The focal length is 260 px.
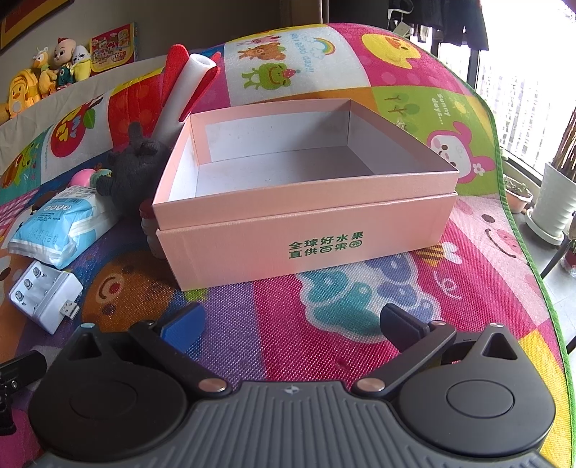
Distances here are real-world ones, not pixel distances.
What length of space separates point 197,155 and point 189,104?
8.6cm

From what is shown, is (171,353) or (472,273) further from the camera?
(472,273)

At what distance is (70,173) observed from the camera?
1.089 feet

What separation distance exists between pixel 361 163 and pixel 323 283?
0.594ft

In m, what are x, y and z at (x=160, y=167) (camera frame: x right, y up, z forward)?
(-0.109, 0.062, 0.199)

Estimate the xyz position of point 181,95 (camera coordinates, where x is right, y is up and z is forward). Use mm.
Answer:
(-102, 135, 208)

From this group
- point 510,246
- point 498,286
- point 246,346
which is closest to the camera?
point 246,346

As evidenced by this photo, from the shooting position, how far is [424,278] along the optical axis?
0.175m

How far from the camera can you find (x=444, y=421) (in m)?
0.040

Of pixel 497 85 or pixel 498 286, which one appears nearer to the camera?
pixel 498 286

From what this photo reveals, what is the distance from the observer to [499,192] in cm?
30.1

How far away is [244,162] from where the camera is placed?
0.312 meters

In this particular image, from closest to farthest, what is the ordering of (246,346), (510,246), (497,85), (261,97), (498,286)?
(246,346) < (498,286) < (510,246) < (261,97) < (497,85)

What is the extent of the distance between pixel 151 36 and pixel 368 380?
134.3cm

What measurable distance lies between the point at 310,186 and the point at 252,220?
3.6 centimetres

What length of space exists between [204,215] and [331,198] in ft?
0.226

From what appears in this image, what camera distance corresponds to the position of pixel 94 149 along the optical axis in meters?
0.332

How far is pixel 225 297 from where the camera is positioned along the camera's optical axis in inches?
6.53

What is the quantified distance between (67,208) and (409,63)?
504mm

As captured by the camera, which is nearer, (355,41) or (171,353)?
(171,353)

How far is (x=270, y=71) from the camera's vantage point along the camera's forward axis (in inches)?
12.73

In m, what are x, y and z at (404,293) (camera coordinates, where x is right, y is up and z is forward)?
(0.076, -0.035, 0.167)

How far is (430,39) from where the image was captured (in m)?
2.021
